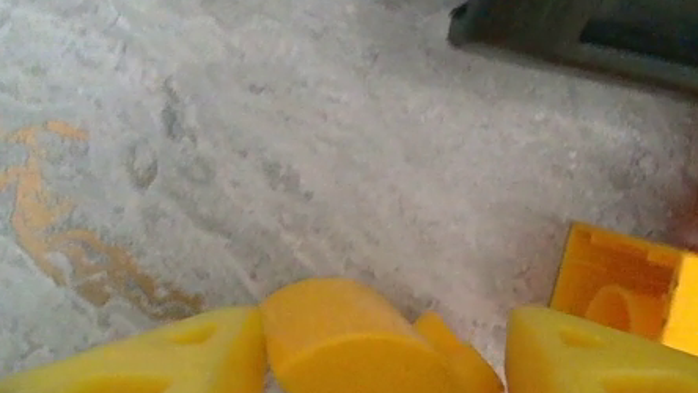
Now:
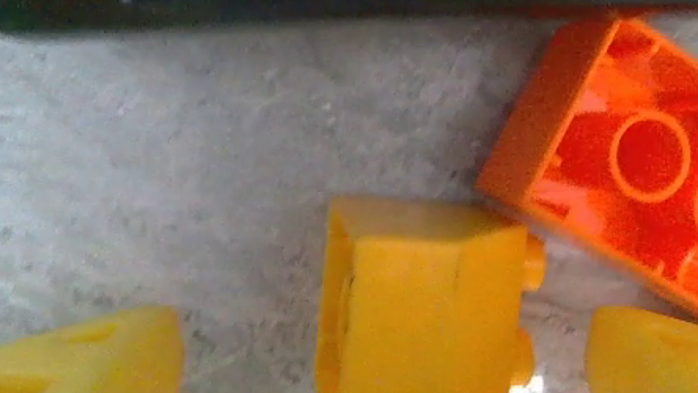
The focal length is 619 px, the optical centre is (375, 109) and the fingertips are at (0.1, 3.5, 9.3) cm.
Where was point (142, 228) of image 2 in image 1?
[412, 220]
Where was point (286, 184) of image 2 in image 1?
[530, 210]
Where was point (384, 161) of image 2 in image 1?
[604, 209]
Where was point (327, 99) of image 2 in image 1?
[574, 149]
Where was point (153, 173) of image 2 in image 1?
[434, 175]
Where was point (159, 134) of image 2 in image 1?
[446, 144]
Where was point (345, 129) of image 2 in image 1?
[581, 176]
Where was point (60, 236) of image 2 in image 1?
[350, 211]
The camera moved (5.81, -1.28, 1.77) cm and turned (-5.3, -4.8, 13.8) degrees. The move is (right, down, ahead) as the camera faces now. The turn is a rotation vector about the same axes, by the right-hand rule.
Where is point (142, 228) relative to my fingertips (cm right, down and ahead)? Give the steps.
In image 1: (412, 220)
Lens distortion: small
Without the rotation = (412, 220) rotated by (5.3, 4.8, -13.8) degrees = (482, 145)
Disparity in x = 482 - 142 = 340 px
Pixels from centre = 482 - 375 = 107 px
Depth = (focal length × move right - pixels from centre × move ahead) / disparity = (619 × 5.81 - 107 × 1.77) / 340 = (3596.39 - 189.39) / 340 = 3407 / 340 = 10.0 cm
Right of the camera = (x - centre x) × depth / focal length = (142 - 375) × 10.0 / 619 = -3.8 cm
Down from the camera = (y - centre y) × depth / focal length = (228 - 109) × 10.0 / 619 = 1.9 cm
Offset = (right, down, depth) - fingertips = (-3.8, 1.9, 10.0) - (0.1, 3.5, 9.3) = (-3.9, -1.6, 0.7) cm
Between the fingers? maybe
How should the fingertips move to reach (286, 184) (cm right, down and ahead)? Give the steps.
In image 1: (530, 210)
Lens distortion: small
Without the rotation = (530, 210) rotated by (5.3, 4.8, -13.8) degrees = (598, 108)
Disparity in x = 598 - 286 = 312 px
Pixels from centre = 598 - 375 = 223 px
Depth = (focal length × move right - pixels from centre × move ahead) / disparity = (619 × 5.81 - 223 × 1.77) / 312 = (3596.39 - 394.71) / 312 = 3201.68 / 312 = 10.3 cm
Right of the camera = (x - centre x) × depth / focal length = (286 - 375) × 10.3 / 619 = -1.5 cm
Down from the camera = (y - centre y) × depth / focal length = (184 - 109) × 10.3 / 619 = 1.2 cm
Offset = (right, down, depth) - fingertips = (-1.5, 1.2, 10.3) - (0.1, 3.5, 9.3) = (-1.6, -2.3, 1.0) cm
Between the fingers? no
